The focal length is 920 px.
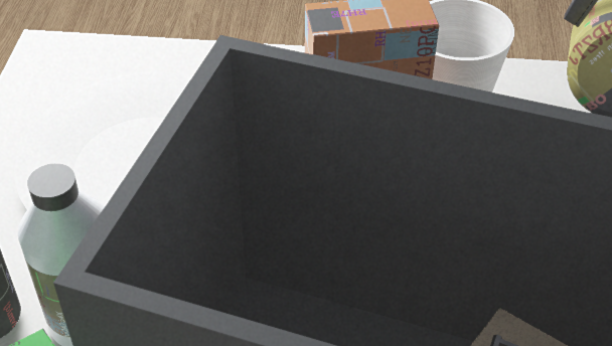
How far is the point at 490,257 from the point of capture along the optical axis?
0.596 metres

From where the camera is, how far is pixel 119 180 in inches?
30.35

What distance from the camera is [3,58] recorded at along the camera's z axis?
2.130 metres

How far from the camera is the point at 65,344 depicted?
0.654 meters

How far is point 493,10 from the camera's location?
79.1cm

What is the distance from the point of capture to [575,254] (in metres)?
0.569

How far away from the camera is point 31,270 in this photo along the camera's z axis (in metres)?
0.604

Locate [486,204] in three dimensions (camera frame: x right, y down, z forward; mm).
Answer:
(110, 19, 564)

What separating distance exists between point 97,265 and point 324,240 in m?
0.230

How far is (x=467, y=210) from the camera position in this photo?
22.57 inches

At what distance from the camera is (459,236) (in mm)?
592

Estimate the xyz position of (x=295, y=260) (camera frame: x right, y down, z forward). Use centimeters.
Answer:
(-0.8, 6.3, 66.5)

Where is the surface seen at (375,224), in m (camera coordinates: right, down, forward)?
(0.046, 0.034, 0.610)
